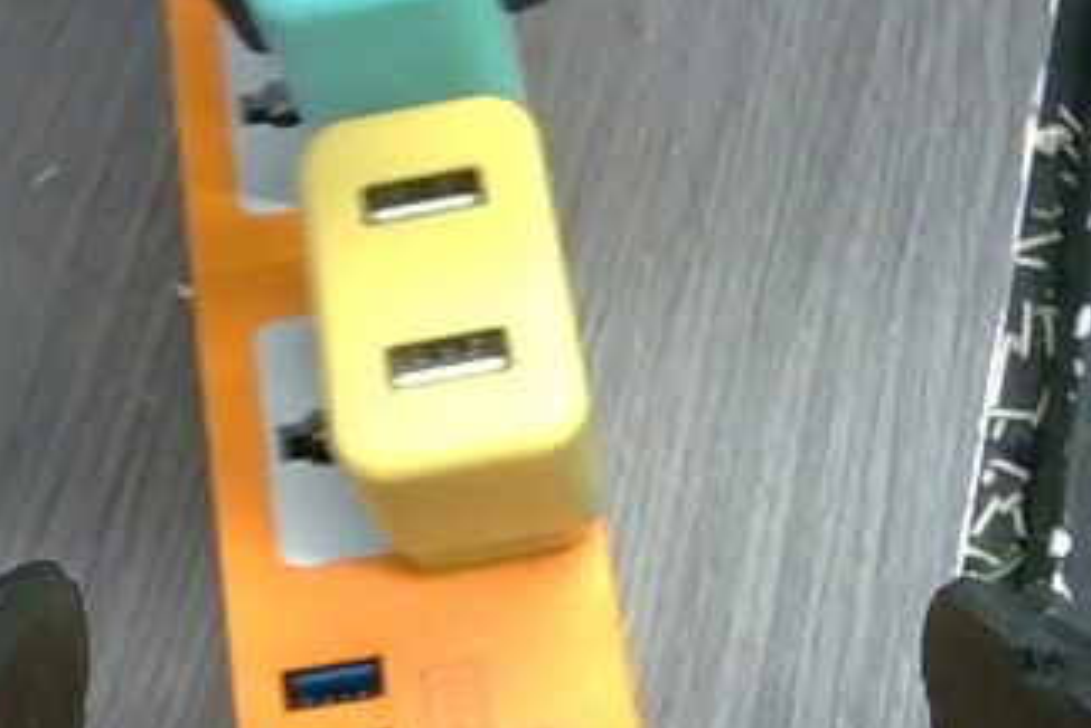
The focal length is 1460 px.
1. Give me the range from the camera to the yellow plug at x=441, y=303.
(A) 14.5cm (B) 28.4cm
(A) 14.5cm
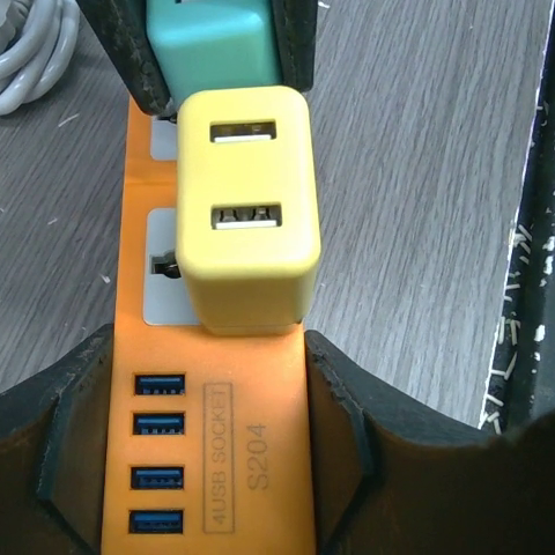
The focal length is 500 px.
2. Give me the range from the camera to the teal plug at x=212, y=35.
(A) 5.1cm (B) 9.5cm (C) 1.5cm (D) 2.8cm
(B) 9.5cm
